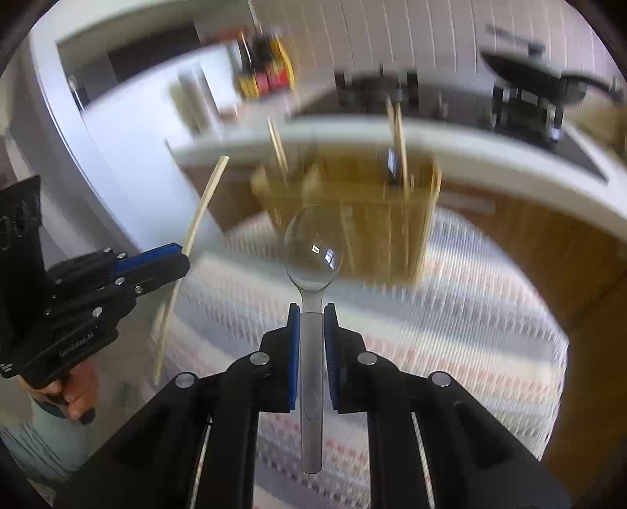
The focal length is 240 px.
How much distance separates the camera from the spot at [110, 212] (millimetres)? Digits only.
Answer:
439
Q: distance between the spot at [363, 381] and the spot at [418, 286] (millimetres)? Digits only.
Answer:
235
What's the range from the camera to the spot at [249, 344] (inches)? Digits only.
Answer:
11.2
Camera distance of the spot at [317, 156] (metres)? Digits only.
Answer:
0.262
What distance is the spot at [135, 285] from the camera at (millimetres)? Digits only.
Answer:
118
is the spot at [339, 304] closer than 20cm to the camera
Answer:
no
